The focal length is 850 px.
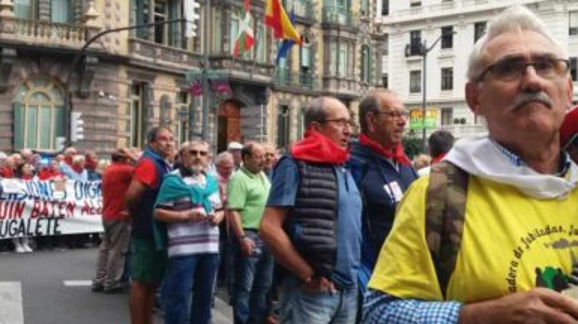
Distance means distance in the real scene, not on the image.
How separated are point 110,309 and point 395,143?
242 inches

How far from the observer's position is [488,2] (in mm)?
62853

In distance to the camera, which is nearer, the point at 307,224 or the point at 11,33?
the point at 307,224

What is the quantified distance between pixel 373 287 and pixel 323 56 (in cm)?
4405

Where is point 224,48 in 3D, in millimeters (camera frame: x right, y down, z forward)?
(-2974, -5226, 38876)

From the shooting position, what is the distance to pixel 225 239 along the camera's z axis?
35.6 feet

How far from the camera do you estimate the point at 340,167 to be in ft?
16.0

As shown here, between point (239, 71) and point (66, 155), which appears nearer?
point (66, 155)

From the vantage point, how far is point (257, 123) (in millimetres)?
40168

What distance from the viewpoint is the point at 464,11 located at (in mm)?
63755

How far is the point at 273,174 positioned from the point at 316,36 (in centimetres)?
4103

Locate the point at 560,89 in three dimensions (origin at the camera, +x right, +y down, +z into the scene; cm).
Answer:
(70, -19, 218)

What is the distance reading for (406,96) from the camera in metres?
66.5

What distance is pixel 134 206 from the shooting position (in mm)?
7947

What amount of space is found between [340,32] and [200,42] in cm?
1076

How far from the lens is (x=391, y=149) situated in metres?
4.94

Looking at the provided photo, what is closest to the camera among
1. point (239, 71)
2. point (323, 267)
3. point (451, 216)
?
point (451, 216)

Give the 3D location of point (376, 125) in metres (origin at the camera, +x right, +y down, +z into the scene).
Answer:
(0.50, -0.21, 4.85)

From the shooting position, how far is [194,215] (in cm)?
734

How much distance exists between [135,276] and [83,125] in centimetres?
2393

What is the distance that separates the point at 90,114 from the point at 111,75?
5.98 feet

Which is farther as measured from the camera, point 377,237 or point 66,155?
point 66,155

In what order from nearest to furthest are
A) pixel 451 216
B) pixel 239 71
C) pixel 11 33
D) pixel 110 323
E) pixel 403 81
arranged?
pixel 451 216 < pixel 110 323 < pixel 11 33 < pixel 239 71 < pixel 403 81
